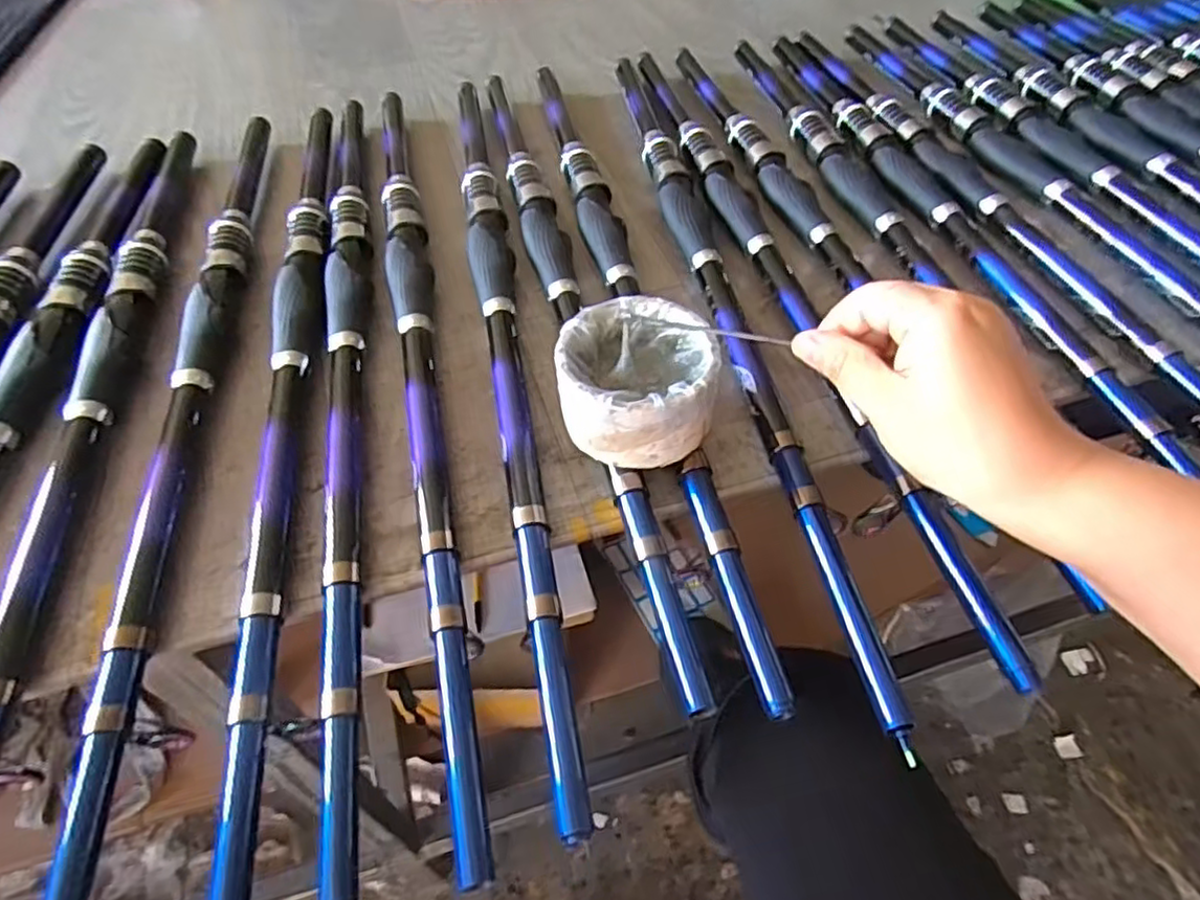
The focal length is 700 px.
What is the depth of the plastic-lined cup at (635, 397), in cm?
37.6
